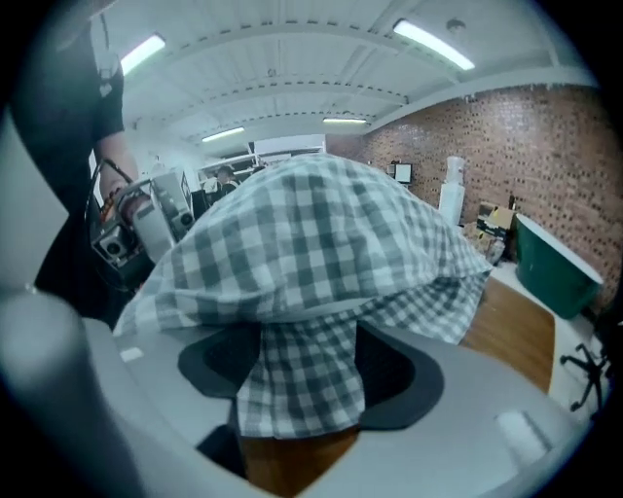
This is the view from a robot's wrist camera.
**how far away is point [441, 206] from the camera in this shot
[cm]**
Roughly 197.7 cm from the viewpoint.

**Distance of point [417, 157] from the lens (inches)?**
Its depth is about 103.8 in.

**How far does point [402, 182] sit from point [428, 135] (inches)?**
Around 47.4 in.

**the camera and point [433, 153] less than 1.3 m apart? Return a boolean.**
false

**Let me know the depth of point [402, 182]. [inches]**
Point [402, 182] sits about 116.4 in away.

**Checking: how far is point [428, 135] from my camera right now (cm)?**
I'd estimate 215.7 cm.

